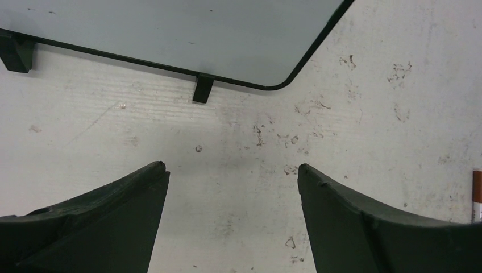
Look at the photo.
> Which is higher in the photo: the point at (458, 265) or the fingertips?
the fingertips
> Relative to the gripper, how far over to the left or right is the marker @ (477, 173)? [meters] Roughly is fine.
right by 0.31 m
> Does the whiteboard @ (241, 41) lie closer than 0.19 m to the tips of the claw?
yes
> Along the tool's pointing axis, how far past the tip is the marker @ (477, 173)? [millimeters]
roughly 88 mm
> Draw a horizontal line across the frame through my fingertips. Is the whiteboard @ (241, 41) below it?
no
